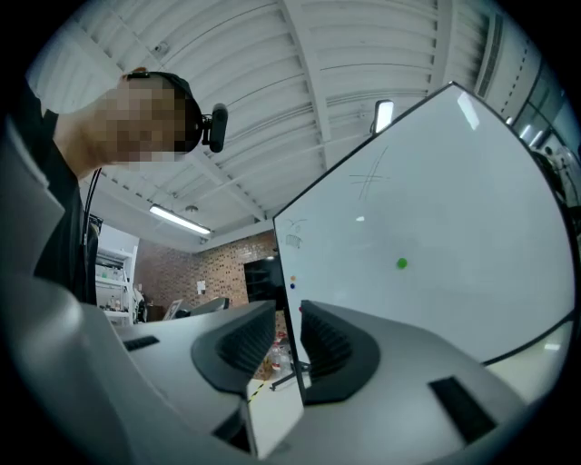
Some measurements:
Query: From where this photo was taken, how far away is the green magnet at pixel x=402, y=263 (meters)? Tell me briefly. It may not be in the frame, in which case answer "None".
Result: Looks like 0.35 metres.
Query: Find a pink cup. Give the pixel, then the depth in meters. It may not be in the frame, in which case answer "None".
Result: None
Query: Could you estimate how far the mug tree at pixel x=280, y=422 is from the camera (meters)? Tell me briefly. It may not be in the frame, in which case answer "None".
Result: None
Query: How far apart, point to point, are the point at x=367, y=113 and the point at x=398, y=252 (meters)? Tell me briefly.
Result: That's roughly 1.94 metres.
